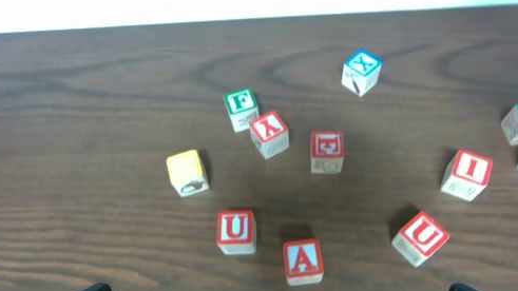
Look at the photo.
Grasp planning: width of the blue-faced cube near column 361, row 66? Roughly 4.0 cm.
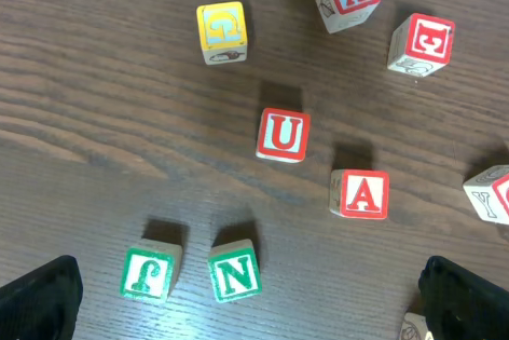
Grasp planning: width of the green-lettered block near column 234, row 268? Roughly 2.9 cm.
